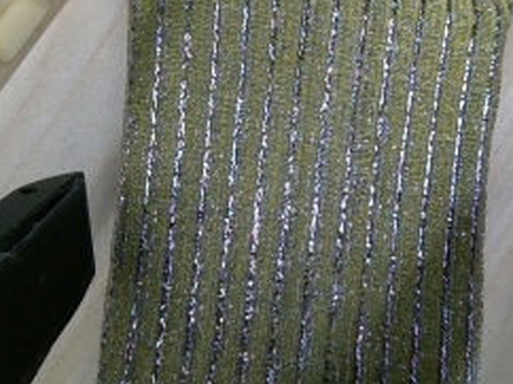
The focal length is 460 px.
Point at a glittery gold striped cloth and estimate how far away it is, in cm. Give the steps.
Pixel: (295, 293)
Opposite edges: (124, 174), (484, 193)
Apparent span = sqrt((484 - 124)^2 + (193 - 174)^2) = 361 px
Actual span ≈ 7.6 cm
Depth = focal length * actual span / apparent span = 460 * 7.6 / 361 = 9.7 cm
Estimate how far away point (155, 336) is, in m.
0.094
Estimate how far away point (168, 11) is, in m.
0.095
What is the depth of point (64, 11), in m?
0.121
